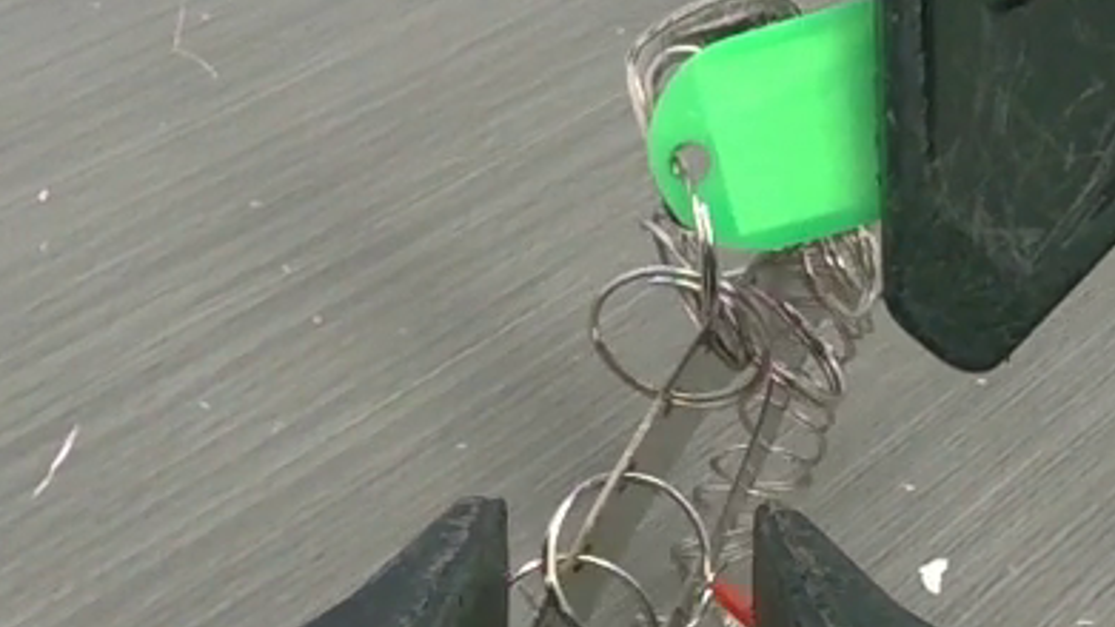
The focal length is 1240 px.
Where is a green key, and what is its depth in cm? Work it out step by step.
Location: (759, 123)
Endpoints: (761, 25), (765, 248)
Apparent span = √((765 − 761)² + (248 − 25)²) = 223 px
Actual span ≈ 2.2 cm
Depth = focal length × actual span ÷ apparent span = 1240 × 2.2 ÷ 223 = 12.2 cm
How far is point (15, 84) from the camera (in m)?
0.464
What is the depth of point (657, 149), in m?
0.127
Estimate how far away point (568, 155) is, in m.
0.424
